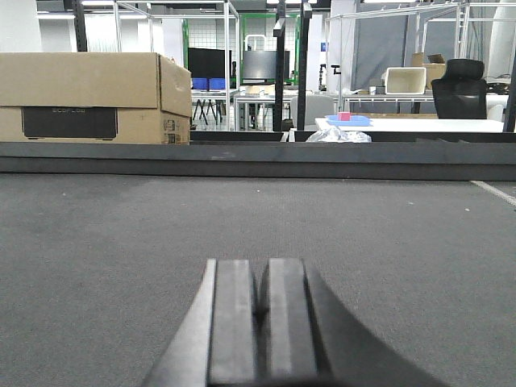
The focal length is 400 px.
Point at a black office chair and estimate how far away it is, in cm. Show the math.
Pixel: (459, 81)
Opposite edges: (432, 89), (487, 89)
Size in the image = 487 - 432 = 55 px
Physical size: about 36.8 cm
Distance = focal length * physical size / size in the image = 400 * 36.8 / 55 = 267.6 cm
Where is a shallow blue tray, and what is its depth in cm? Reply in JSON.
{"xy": [352, 122], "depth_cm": 219.2}
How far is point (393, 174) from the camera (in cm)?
92.1
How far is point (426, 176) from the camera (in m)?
0.917
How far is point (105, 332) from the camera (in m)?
0.385
